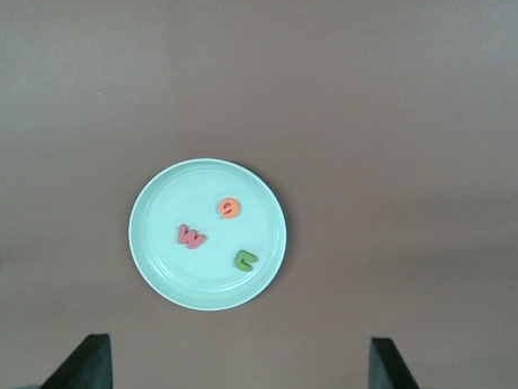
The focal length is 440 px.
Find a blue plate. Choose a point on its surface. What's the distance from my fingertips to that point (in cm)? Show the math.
Where the fingertips would meet: pixel (244, 347), depth ≈ 16.4 cm
Blue plate: pixel (210, 273), depth ≈ 58.5 cm
Forward = object depth - fingertip depth = 58.5 - 16.4 = 42.1 cm
Right of the fingertips ≈ -7.2 cm
Down from the fingertips ≈ 5.5 cm
Total distance = sqrt(forward^2 + right^2 + down^2) = sqrt(42.1^2 + (-7.2)^2 + 5.5^2) = 43.1 cm
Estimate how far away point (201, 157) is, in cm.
56.3
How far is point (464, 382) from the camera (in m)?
0.61
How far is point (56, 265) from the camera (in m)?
0.59
